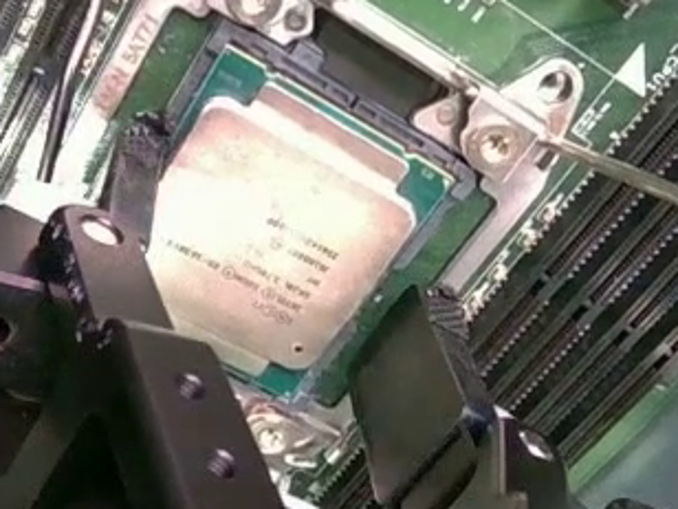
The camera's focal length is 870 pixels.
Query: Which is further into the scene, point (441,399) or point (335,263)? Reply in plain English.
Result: Of point (441,399) and point (335,263), the more remote from the camera is point (335,263).
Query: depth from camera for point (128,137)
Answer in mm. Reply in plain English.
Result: The camera is separated from point (128,137) by 140mm.
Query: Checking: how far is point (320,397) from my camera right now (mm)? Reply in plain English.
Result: Judging by eye, point (320,397) is 173mm from the camera.
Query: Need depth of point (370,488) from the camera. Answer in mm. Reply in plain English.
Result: The distance between the camera and point (370,488) comes out to 185mm.
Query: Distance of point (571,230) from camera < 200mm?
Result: yes
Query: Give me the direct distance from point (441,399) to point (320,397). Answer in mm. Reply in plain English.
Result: Measured point to point, point (441,399) and point (320,397) are 46mm apart.
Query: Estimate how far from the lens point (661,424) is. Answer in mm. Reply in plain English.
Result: Judging by eye, point (661,424) is 183mm from the camera.
